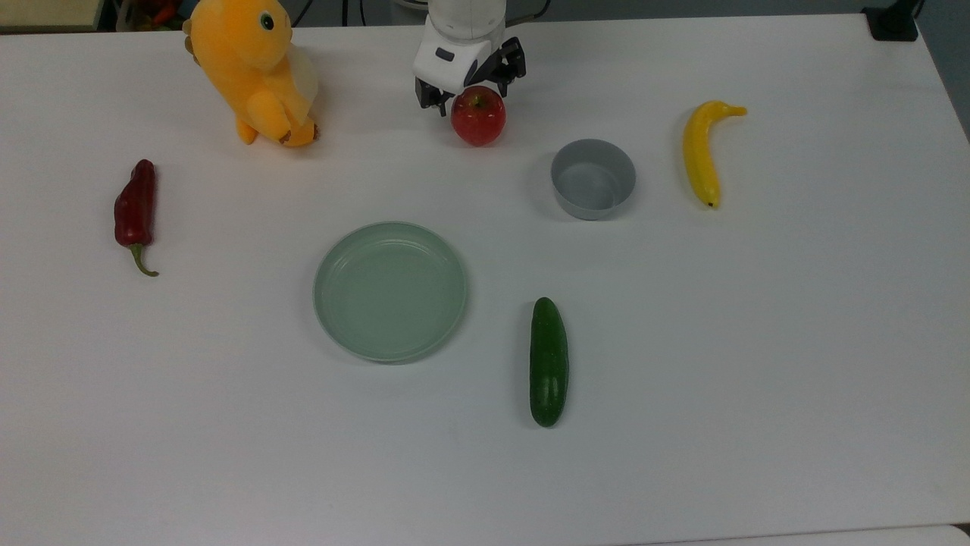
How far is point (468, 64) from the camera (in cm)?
76.2
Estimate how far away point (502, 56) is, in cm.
88.3
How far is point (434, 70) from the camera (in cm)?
76.5
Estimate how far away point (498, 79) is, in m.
0.908
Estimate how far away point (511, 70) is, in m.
0.926
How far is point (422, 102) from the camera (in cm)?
90.8
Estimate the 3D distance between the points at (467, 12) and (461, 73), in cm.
7.2
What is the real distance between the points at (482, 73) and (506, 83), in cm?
11.1
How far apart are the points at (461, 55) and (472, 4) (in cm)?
7.3
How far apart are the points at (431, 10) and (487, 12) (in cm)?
6.5
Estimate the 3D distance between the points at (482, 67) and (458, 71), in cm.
7.7
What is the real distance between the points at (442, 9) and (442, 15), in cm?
1.3
